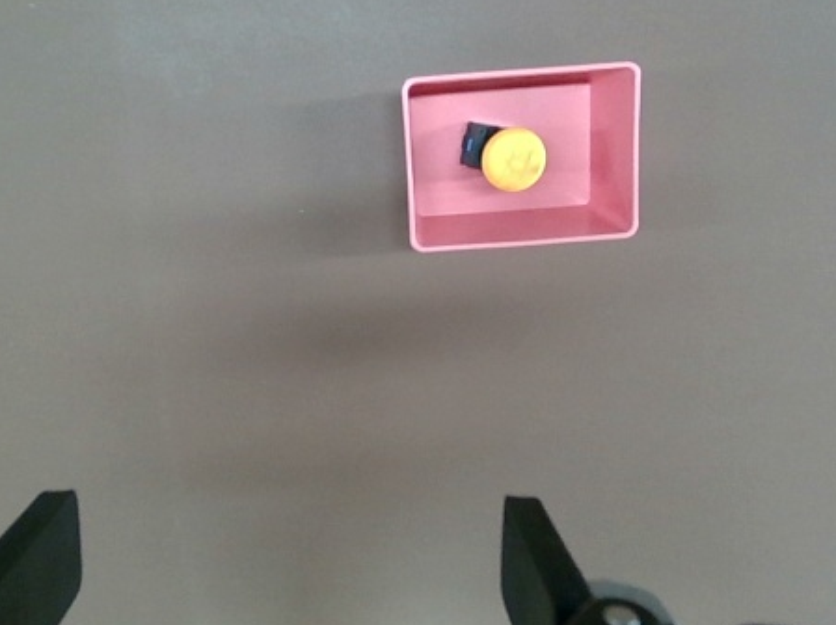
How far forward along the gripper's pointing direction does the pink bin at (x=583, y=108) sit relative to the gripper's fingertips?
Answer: 14.0 in
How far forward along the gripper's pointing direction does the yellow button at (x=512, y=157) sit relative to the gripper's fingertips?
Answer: 11.0 in
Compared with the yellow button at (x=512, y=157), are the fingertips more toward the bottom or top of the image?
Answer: bottom
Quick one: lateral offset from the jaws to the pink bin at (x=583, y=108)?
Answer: right by 7.1 in
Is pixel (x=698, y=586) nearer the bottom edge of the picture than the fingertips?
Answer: yes
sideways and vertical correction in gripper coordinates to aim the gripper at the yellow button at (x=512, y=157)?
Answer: right by 4.5 in and up by 3.3 in
